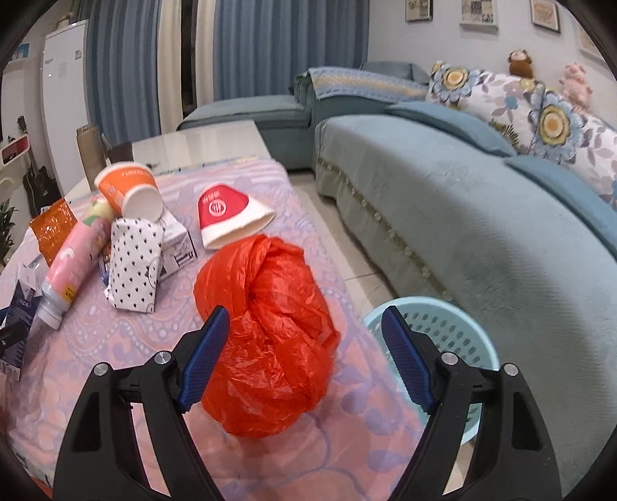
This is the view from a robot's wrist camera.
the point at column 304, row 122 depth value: 117.6 centimetres.
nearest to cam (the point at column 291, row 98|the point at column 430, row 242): The point at column 430, row 242.
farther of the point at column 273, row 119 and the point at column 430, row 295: The point at column 273, row 119.
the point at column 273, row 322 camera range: 12.1 centimetres.
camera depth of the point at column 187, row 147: 64.0 centimetres.
